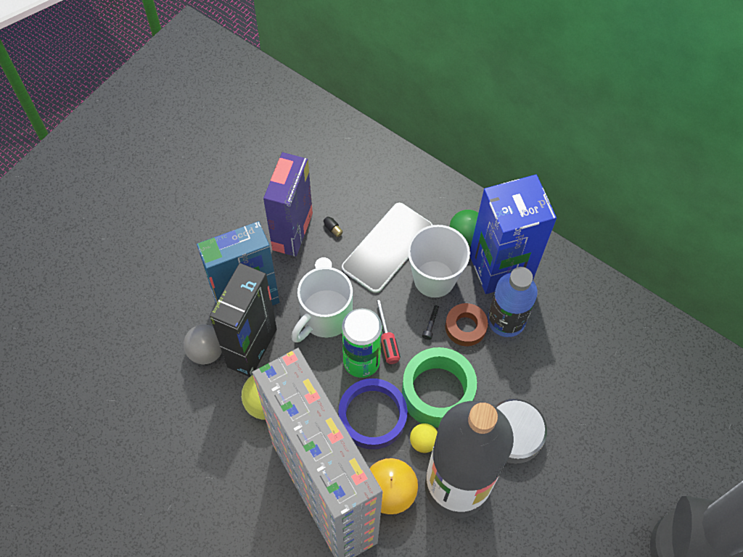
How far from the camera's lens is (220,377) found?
4.514 feet

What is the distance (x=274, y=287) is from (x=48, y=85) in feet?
5.18

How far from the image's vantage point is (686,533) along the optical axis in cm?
115.6

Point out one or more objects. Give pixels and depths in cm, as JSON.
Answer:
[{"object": "plug", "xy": [332, 226], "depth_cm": 146.7}, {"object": "bottle", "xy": [512, 302], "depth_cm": 131.4}]

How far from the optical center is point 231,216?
4.896ft

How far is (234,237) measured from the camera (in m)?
1.27

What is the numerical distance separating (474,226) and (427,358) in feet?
0.73

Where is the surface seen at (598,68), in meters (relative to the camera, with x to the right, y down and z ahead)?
(0.336, -0.310, 1.411)

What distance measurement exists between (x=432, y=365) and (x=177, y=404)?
36.8 cm

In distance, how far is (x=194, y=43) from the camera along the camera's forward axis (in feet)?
5.38

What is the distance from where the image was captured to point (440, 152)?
1.87 meters

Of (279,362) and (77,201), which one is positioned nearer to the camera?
(279,362)

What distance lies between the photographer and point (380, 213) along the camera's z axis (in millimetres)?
1498

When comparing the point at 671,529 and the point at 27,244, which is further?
the point at 27,244

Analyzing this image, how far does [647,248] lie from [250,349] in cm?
76.2

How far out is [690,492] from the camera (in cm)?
131.2

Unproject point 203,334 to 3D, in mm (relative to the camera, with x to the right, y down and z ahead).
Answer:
(-236, 79, 1344)
